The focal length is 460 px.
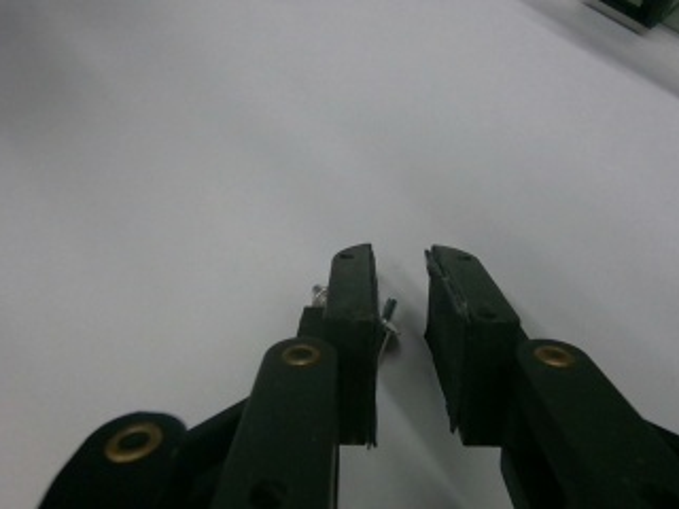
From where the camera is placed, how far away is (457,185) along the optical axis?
0.439ft

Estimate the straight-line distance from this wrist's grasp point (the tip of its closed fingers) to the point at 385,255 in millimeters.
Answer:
17

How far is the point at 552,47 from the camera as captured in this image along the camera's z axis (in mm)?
150

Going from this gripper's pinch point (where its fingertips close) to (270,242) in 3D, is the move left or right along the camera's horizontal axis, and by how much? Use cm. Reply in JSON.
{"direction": "left", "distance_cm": 3.4}

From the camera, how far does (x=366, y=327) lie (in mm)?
76

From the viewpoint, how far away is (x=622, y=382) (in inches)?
4.13

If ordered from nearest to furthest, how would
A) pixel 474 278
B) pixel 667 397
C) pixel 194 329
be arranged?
pixel 474 278, pixel 667 397, pixel 194 329

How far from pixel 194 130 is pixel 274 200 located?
43mm

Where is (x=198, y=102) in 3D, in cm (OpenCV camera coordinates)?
(-4.9, -5.3, 16.4)

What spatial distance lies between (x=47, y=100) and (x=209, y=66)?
6.2cm

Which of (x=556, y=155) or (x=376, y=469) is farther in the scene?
(x=556, y=155)

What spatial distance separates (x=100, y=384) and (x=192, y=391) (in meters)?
0.026

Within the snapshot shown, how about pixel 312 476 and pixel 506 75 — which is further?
pixel 506 75

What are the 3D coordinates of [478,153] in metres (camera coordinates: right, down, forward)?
(0.042, -0.030, 0.137)

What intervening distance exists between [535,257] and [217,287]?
88mm

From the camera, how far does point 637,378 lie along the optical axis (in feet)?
0.344

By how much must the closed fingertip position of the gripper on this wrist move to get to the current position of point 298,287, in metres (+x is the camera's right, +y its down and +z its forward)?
(-0.026, 0.003, 0.017)

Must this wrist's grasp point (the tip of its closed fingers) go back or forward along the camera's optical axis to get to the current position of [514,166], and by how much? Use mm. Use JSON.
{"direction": "forward", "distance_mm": 22}

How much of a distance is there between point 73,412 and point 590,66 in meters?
0.183

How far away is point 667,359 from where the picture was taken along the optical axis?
105 mm

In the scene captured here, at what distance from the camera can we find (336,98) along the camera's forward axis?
0.155 metres

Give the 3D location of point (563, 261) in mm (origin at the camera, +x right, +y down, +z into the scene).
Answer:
(59, 2, 119)

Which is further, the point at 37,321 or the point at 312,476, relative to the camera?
the point at 37,321

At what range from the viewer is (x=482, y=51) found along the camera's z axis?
6.04 inches

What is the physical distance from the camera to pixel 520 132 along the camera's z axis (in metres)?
0.138

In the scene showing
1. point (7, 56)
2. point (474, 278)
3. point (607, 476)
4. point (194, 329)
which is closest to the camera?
point (607, 476)

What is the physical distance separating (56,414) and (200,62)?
4.93 inches
